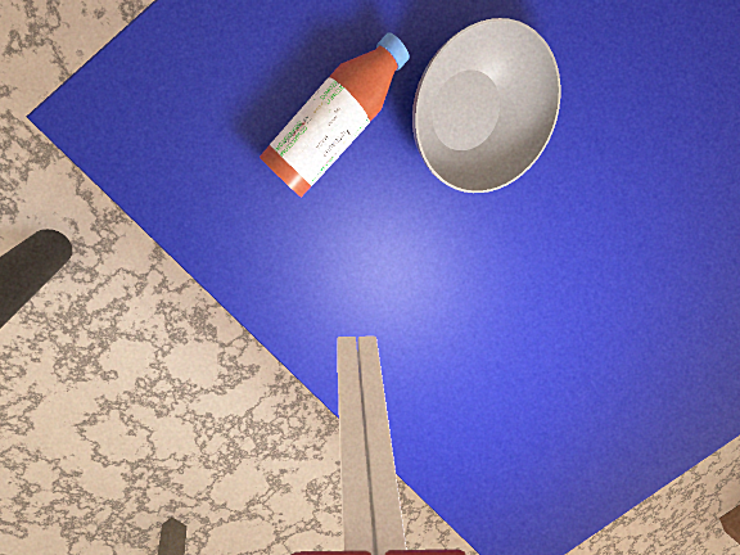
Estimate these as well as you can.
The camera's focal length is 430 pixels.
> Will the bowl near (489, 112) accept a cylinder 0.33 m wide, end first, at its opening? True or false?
false
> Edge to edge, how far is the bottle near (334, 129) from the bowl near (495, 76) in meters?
0.02
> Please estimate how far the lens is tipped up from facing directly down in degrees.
27
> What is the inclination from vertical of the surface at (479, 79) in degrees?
89
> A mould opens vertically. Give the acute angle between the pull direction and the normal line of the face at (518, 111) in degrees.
39
